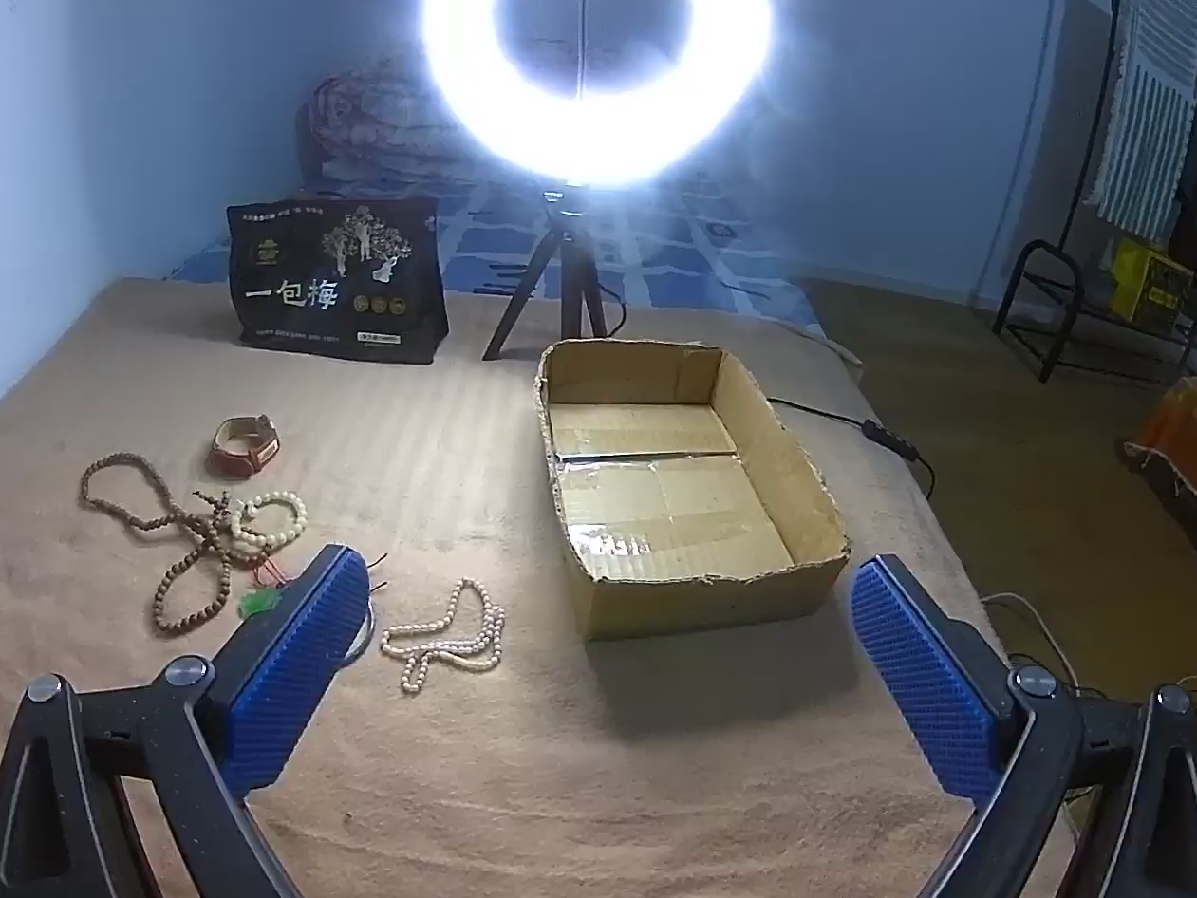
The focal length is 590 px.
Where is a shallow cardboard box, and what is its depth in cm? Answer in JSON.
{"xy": [697, 515], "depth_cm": 42.8}
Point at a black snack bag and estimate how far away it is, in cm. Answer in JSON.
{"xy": [327, 275], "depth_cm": 54.5}
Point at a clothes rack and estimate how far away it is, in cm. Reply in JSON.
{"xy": [1056, 344], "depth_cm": 141.9}
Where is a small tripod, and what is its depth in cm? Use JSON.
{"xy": [565, 236], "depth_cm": 51.4}
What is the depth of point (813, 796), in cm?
24.7
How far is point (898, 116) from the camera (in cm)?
162.2
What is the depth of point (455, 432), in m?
0.489
